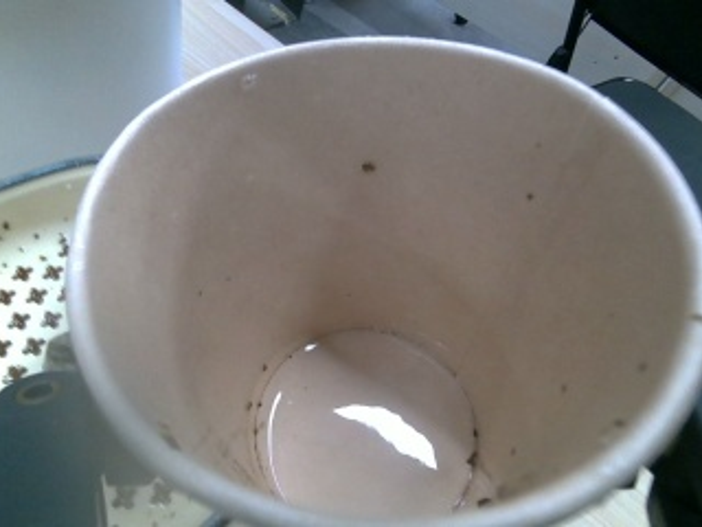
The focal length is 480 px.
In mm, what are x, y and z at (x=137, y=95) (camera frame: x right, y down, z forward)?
(-113, -88, 241)

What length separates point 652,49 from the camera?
0.748 metres

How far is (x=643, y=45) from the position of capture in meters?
0.757

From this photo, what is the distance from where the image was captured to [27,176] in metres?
0.172

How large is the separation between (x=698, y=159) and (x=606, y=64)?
1.649 ft

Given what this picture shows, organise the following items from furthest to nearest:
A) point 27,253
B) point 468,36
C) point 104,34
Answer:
1. point 468,36
2. point 104,34
3. point 27,253

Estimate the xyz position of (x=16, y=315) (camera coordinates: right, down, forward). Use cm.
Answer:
(-12.1, 1.9, 16.2)

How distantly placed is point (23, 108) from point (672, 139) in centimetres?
109.3

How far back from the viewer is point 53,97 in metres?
0.215

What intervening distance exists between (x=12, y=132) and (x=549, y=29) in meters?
1.617

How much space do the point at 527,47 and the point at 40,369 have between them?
1.729m

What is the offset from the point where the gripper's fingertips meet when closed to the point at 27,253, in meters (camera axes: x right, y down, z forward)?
(-0.122, -0.010, 0.058)

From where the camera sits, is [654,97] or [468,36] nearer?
[654,97]

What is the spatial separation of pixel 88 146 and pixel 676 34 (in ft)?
2.622

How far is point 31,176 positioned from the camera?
17.3 centimetres

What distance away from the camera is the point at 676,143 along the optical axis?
963 mm

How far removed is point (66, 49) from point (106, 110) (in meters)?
0.039

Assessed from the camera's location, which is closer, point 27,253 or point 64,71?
point 27,253

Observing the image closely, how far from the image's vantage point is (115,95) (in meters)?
0.232

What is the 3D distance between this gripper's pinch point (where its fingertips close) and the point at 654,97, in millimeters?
1188

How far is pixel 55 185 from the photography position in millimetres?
177

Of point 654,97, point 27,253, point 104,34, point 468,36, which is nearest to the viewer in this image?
point 27,253

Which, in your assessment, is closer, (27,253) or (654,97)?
(27,253)

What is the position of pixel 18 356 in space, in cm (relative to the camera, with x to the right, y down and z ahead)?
(-11.6, 3.3, 15.6)

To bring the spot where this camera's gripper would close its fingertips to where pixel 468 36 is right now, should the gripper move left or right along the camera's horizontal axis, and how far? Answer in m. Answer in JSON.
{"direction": "right", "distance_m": 0.453}

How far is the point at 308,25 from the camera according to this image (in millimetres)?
1735
